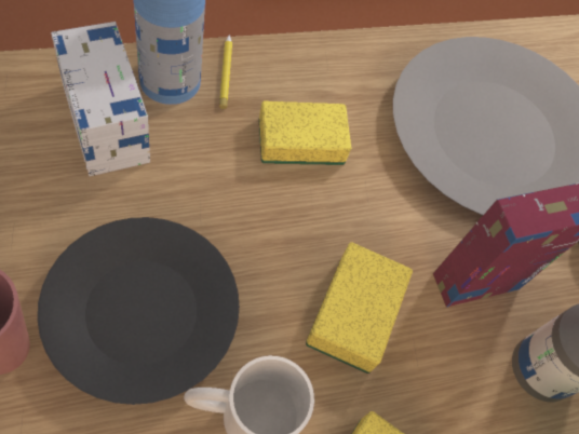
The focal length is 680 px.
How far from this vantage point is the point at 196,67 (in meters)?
0.733

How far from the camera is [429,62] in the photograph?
32.62 inches

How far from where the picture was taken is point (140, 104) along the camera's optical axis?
65.7cm

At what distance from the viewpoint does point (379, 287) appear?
0.656m

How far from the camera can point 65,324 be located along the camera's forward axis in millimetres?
621

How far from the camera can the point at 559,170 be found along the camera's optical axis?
796 millimetres

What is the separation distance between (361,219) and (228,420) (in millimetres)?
264

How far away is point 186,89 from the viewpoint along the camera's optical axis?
2.461 ft

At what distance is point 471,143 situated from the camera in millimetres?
799

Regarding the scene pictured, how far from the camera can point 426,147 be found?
2.549ft

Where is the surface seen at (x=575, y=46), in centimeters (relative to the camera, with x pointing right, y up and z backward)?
(38.2, 22.7, -90.5)

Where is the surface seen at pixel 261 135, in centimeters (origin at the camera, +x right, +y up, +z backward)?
(-3.0, 8.9, -74.1)

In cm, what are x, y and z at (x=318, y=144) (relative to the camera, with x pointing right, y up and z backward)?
(3.1, 7.8, -72.9)
